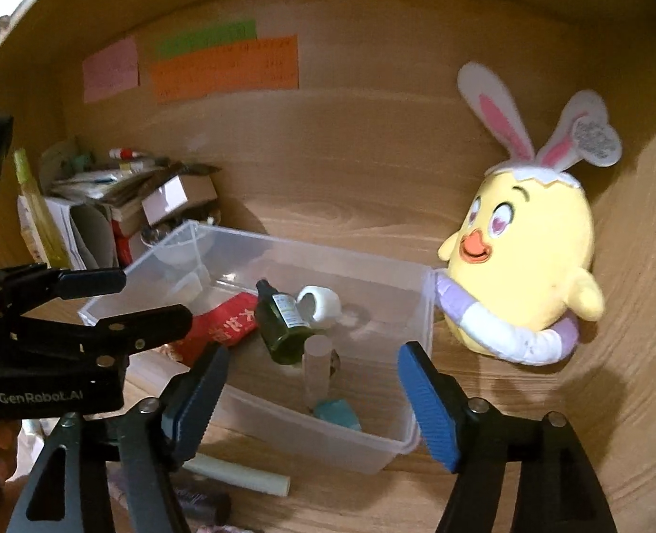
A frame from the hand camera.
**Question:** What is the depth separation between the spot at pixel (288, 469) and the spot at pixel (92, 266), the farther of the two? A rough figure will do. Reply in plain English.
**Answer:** Around 115 mm deeper.

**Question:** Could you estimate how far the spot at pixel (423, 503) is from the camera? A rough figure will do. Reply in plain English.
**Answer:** It's about 144 mm away.

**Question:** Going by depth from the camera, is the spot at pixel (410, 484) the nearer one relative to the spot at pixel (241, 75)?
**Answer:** Yes.

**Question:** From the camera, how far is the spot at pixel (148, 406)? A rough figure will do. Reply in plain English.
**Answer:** I'd say 68 mm.

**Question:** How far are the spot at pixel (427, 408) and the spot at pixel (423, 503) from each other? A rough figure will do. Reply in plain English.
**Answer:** Straight line: 134 mm.

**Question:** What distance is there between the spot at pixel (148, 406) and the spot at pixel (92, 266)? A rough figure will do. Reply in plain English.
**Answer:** Best guess: 327 mm.

